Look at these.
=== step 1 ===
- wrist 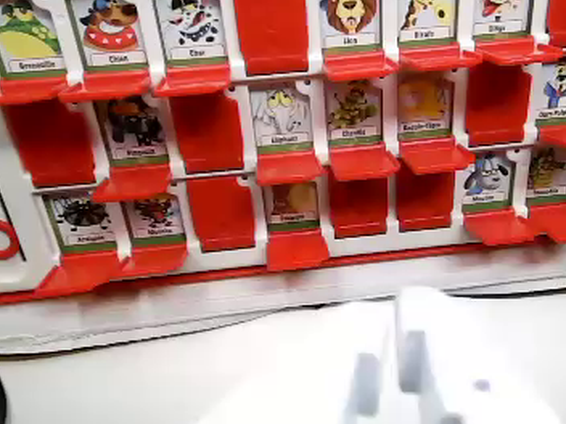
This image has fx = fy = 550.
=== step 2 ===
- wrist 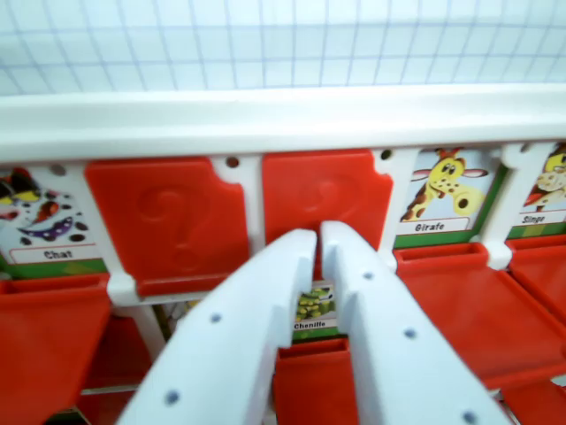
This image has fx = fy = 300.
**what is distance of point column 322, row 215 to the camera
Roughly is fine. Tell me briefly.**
Around 0.07 m.

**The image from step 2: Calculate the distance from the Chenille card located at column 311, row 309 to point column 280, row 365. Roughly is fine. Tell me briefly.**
It comes to 0.02 m.

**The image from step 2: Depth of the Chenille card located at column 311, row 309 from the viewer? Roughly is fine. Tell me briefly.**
0.10 m or so.

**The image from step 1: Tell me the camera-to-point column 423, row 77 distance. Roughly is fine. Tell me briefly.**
About 0.24 m.

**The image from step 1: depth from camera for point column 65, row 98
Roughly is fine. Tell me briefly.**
About 0.22 m from the camera.

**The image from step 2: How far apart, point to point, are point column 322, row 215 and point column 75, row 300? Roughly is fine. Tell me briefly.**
Estimated: 0.06 m.

